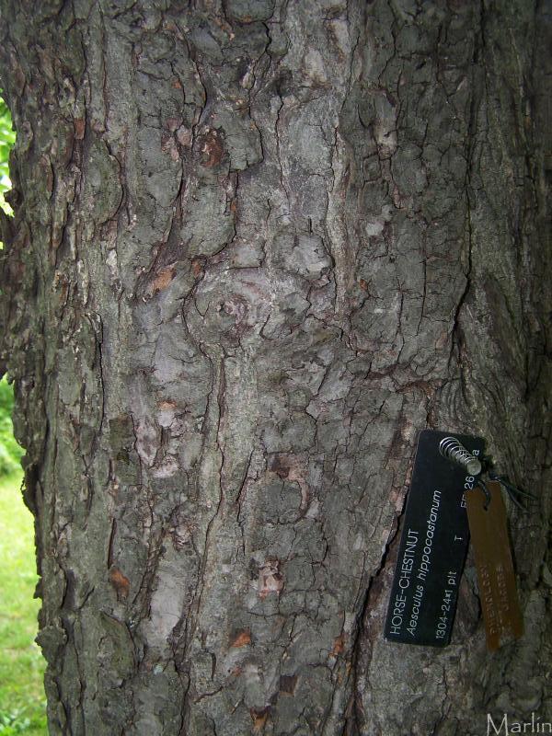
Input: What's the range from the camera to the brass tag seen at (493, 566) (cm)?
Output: 59.2cm
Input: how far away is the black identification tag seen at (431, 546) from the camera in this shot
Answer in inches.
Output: 23.2in
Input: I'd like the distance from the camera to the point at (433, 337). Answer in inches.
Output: 22.7in
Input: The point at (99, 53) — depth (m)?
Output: 0.568m
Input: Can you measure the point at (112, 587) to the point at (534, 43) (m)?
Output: 0.372m
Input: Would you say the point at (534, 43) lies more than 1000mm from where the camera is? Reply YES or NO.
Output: NO
